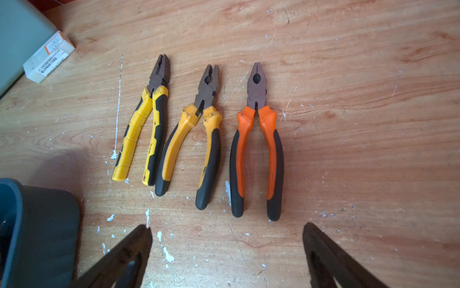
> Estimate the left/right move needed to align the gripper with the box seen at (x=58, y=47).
Left by 0.324 metres.
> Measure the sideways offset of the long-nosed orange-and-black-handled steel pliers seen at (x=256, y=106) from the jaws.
Right by 0.036 metres.
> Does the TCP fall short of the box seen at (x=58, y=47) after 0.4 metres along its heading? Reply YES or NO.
NO.
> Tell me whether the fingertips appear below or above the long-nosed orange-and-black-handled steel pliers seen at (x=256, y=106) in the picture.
Below.
